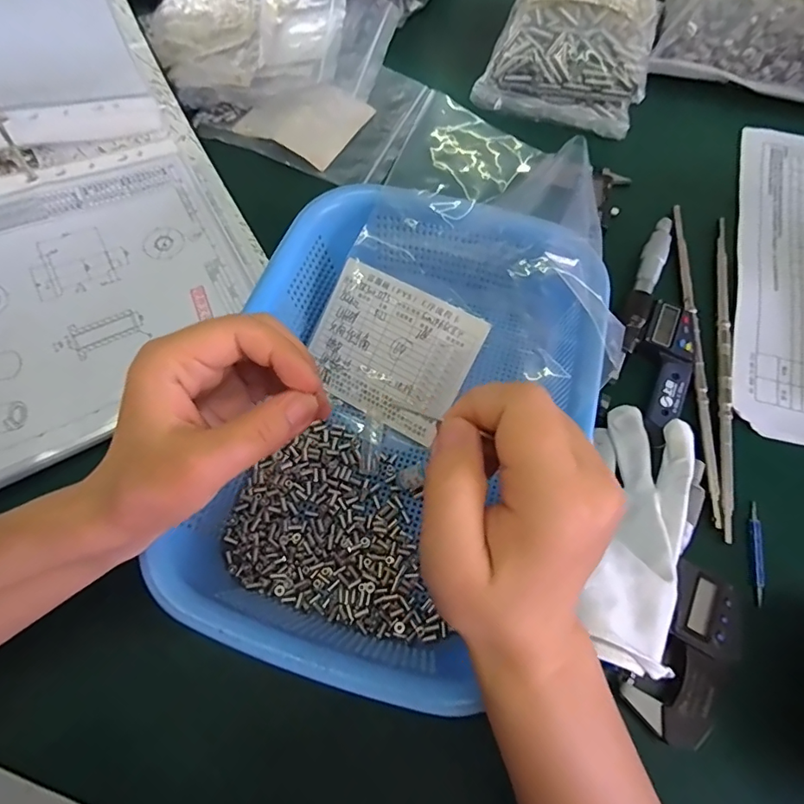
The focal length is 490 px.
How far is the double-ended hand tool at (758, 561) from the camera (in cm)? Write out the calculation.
Edge pixels: (753, 501), (760, 607)
Physical size across the view ≈ 6.4 cm
Size in the image = √((760 − 753)² + (607 − 501)²) = 106 px
Distance from the camera = focal length × physical size ÷ size in the image = 490 × 6.4 ÷ 106 = 29.6 cm
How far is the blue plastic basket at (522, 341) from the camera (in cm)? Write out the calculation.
Edge pixels: (482, 204), (294, 671)
Physical size across the view ≈ 29.7 cm
Size in the image = √((482 − 294)² + (671 − 204)²) = 503 px
Distance from the camera = focal length × physical size ÷ size in the image = 490 × 29.7 ÷ 503 = 28.9 cm
